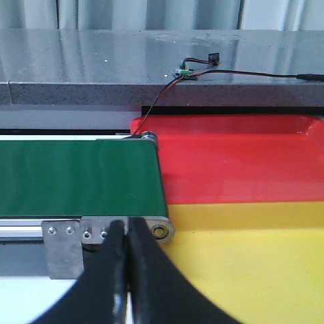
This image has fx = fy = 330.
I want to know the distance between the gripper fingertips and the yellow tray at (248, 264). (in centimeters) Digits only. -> 25.3
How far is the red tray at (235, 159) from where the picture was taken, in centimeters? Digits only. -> 51.0
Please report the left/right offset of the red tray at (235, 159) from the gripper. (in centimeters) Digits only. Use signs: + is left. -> -16.3
